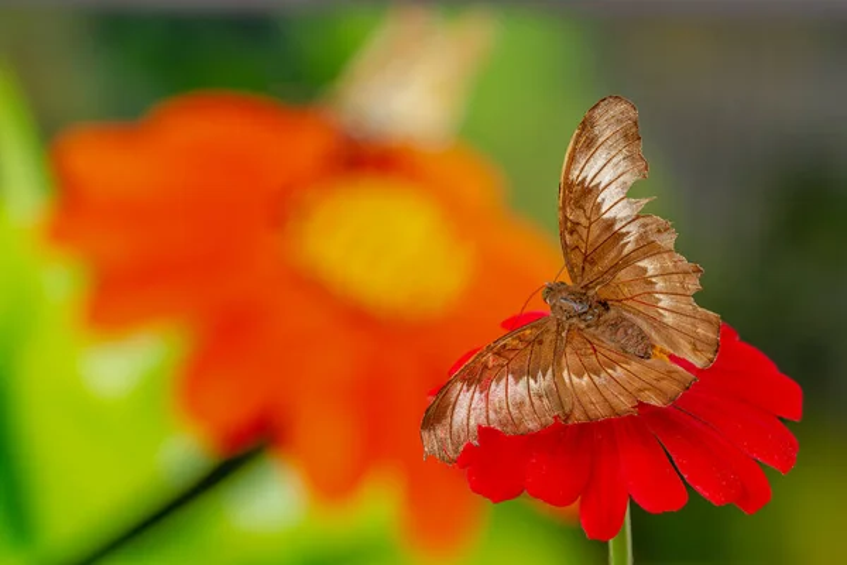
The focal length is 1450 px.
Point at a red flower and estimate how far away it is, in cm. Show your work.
Position in the image: (647, 444)
Edges: (472, 486), (799, 413)
Apparent size = sqrt((799 - 472)^2 + (486 - 413)^2) = 335 px
Real size: about 5.7 cm
Depth = focal length * real size / apparent size = 1450 * 5.7 / 335 = 24.7 cm
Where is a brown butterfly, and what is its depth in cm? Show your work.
Position in the image: (587, 311)
Edges: (452, 461), (635, 110)
Apparent size = sqrt((635 - 452)^2 + (461 - 110)^2) = 396 px
Real size: about 6.9 cm
Depth = focal length * real size / apparent size = 1450 * 6.9 / 396 = 25.3 cm
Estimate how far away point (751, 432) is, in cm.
24.7
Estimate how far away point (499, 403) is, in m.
0.238
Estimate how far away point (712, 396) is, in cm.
25.5
